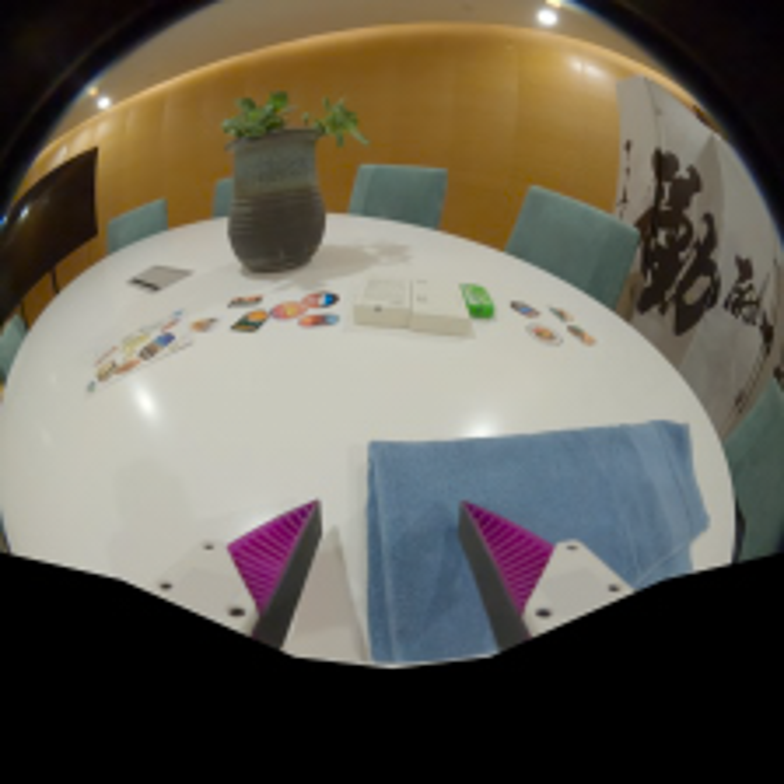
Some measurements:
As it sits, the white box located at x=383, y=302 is 3 cm tall.
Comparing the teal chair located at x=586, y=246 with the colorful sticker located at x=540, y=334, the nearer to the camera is the colorful sticker.
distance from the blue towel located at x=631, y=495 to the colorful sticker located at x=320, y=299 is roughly 48 cm
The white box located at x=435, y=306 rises 3 cm from the table.
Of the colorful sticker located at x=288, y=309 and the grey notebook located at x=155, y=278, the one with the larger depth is the grey notebook.
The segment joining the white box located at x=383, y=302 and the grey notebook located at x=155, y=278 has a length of 65 cm.
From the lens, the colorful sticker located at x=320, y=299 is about 45 cm away.
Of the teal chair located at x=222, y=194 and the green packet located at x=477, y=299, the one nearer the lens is the green packet.
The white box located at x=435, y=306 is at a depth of 40 cm.
